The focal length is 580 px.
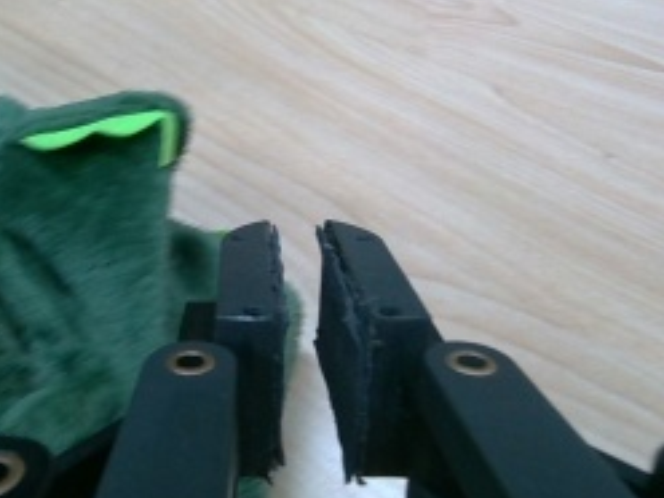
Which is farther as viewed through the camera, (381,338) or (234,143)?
(234,143)

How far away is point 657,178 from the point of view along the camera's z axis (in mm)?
242

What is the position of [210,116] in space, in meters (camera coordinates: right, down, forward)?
(-0.059, -0.064, 0.275)

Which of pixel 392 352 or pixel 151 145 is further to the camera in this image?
pixel 151 145

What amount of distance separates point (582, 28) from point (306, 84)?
0.137 m

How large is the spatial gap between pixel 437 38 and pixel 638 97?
9.4 cm

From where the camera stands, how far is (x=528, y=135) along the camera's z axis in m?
0.258

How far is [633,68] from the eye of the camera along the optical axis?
28.1 centimetres

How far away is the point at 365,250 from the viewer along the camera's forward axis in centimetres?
9.2

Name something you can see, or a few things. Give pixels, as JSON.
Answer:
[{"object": "cloth", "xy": [44, 274]}]

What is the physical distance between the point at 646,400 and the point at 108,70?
0.920 feet

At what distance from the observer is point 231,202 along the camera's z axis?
243mm

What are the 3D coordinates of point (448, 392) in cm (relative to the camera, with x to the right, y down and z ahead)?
(1.2, 1.6, 6.7)

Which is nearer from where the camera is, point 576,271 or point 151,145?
point 151,145

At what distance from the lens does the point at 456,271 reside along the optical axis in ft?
0.721

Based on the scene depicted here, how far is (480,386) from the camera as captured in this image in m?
0.068

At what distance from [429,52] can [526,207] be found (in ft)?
0.339

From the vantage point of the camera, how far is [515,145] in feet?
0.838
